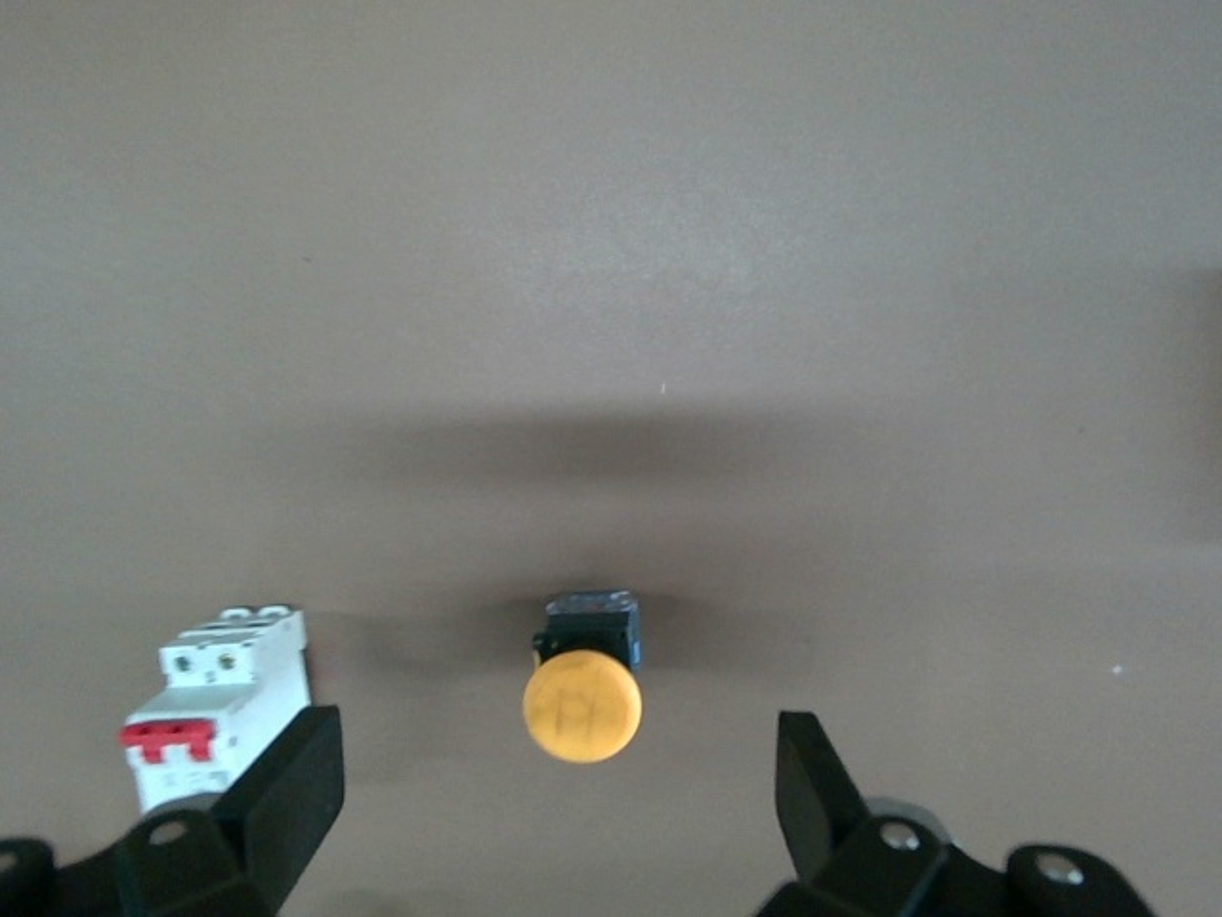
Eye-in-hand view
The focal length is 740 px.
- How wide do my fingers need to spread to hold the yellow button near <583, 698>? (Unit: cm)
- Roughly 3.9 cm.
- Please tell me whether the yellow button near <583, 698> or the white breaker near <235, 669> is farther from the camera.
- Probably the white breaker.
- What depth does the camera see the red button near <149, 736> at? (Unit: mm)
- Maybe 256 mm.
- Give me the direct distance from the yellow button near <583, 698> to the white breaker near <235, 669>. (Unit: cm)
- That's roughly 14.2 cm.
